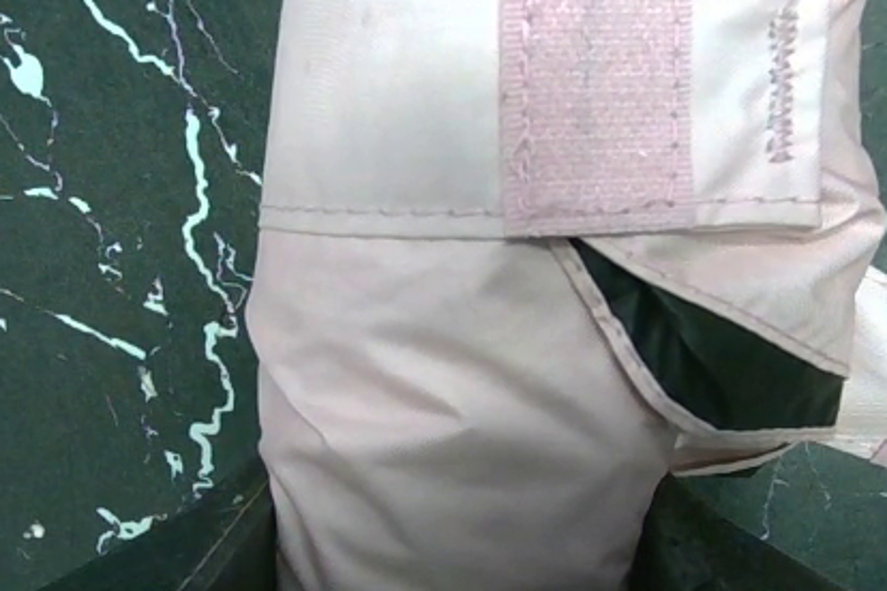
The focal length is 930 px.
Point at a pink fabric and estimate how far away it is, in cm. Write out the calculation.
Position in the image: (594, 11)
Endpoints: (501, 79), (689, 82)
Apparent size = √((689 − 501)² + (82 − 79)²) = 188 px
Physical size ≈ 1.9 cm
Depth = focal length × physical size ÷ apparent size = 930 × 1.9 ÷ 188 = 9.4 cm
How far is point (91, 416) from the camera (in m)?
0.165
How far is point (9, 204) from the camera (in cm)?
15.7
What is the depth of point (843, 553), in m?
0.153
